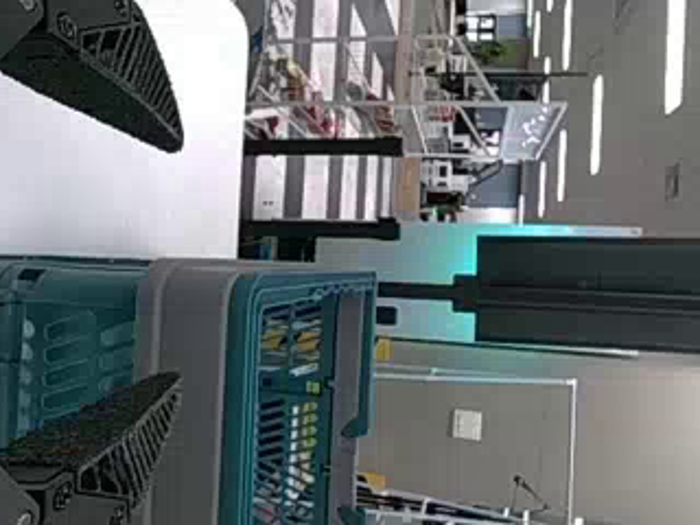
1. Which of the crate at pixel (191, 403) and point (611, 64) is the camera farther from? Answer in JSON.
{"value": "point (611, 64)"}
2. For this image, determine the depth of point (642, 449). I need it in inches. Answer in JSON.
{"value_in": 75.9}
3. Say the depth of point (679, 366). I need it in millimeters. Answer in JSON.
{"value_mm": 1930}
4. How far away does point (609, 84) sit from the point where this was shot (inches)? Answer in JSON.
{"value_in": 208.2}
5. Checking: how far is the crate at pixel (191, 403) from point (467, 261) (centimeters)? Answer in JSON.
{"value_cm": 208.0}
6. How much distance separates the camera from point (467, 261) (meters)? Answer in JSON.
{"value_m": 2.208}
